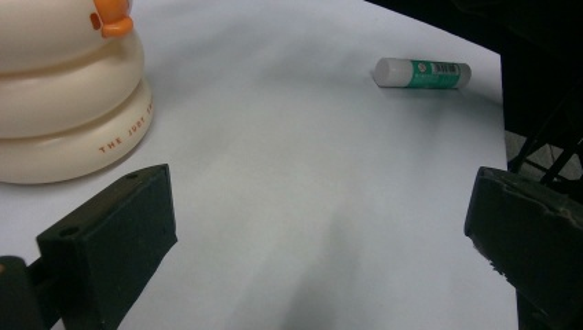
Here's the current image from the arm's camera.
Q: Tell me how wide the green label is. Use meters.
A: 0.023
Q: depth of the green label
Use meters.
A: 0.285
